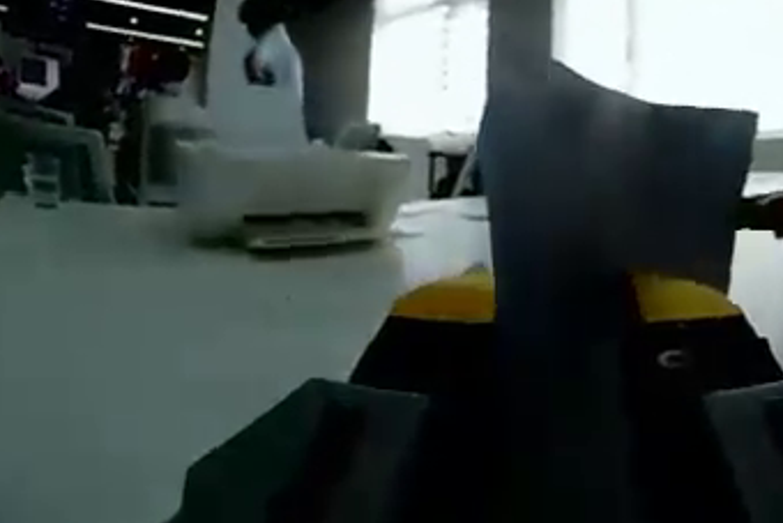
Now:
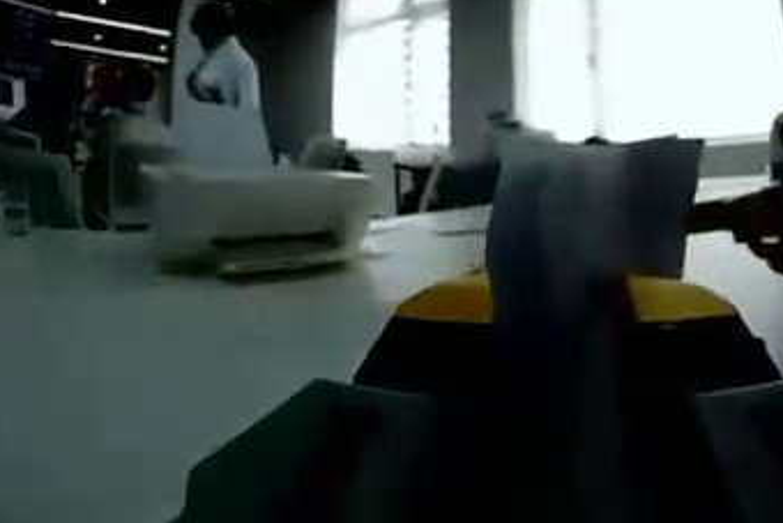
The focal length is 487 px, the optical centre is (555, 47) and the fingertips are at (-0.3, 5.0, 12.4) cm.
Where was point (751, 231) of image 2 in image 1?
out of view
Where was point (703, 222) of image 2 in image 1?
[747, 217]
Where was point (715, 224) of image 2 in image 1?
[755, 221]
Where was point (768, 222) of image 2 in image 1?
out of view
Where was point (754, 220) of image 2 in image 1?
out of view
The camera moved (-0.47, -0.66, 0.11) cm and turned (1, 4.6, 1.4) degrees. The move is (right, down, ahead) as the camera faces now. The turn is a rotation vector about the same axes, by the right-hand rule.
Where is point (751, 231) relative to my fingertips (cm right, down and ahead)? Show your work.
In image 1: out of view, so can't triangulate
Depth by eye ≈ 32.2 cm
Right of the camera ≈ 14.5 cm
Down from the camera ≈ 13.6 cm
From the fingertips = (right, down, depth) − fingertips = (14.5, 13.6, 32.2) − (-0.3, 5.0, 12.4) = (14.8, 8.6, 19.8) cm
Would the fingertips close on that exact spot? no
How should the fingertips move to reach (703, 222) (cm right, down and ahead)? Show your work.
In image 1: (747, 217)
Lens distortion: too large to triangulate
Depth by eye ≈ 32.6 cm
Right of the camera ≈ 10.7 cm
Down from the camera ≈ 12.7 cm
From the fingertips = (right, down, depth) − fingertips = (10.7, 12.7, 32.6) − (-0.3, 5.0, 12.4) = (11.0, 7.7, 20.2) cm
Would the fingertips close on that exact spot? no
